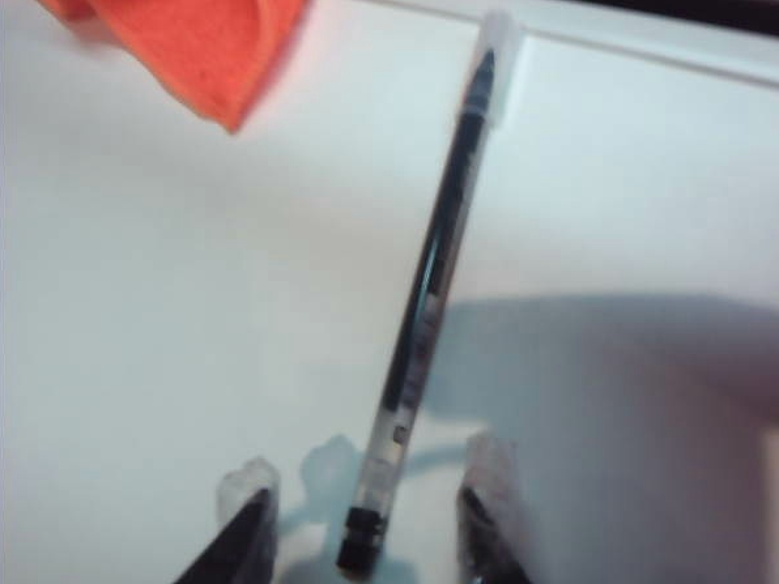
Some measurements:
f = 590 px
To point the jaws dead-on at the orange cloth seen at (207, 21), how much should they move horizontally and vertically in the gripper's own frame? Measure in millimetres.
left: 73 mm and up: 45 mm

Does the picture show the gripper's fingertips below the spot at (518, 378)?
yes

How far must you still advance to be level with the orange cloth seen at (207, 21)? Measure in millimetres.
170 mm

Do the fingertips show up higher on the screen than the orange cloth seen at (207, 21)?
no

